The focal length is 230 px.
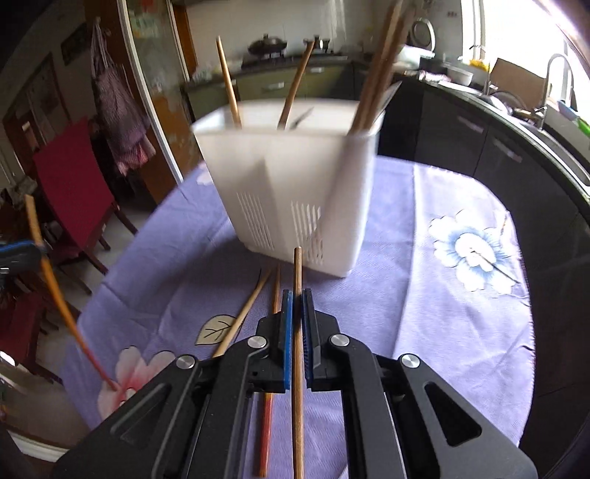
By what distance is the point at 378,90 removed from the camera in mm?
89

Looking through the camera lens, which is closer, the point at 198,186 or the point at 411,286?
the point at 411,286

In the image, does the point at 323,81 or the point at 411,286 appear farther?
the point at 323,81

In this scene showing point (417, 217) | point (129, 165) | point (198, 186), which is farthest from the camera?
point (129, 165)

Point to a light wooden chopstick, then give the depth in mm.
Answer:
(297, 280), 127 mm

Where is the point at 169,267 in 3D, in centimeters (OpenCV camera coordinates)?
(-16.6, 3.2, 27.2)

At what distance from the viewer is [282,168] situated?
0.151m

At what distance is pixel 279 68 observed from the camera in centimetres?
123.2

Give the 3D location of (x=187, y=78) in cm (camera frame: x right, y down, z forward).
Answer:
(-86.7, -136.0, 135.6)

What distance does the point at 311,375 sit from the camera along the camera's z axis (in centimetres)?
6.7

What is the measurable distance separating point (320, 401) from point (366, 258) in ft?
0.515

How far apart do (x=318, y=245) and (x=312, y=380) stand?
0.482 feet

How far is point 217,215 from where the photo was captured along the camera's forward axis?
325 mm

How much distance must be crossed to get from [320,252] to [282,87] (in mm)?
1571

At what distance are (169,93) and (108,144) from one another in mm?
523

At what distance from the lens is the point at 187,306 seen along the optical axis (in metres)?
0.231

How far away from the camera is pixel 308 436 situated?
0.137m

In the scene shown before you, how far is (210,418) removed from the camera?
0.041 metres
